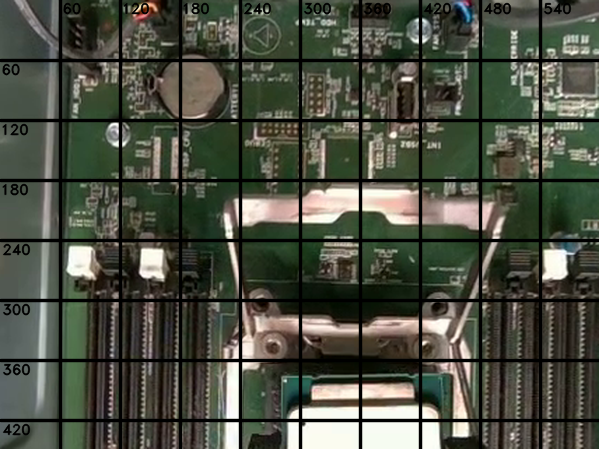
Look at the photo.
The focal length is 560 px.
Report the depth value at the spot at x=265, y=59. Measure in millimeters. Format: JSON {"answer_mm": 179}
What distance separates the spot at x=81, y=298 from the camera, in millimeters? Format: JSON {"answer_mm": 176}
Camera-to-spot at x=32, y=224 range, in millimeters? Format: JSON {"answer_mm": 167}
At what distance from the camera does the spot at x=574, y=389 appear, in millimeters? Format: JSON {"answer_mm": 165}
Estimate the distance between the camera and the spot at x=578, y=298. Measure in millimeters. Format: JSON {"answer_mm": 164}
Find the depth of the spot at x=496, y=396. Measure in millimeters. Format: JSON {"answer_mm": 167}
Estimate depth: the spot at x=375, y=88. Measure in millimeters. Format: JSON {"answer_mm": 177}
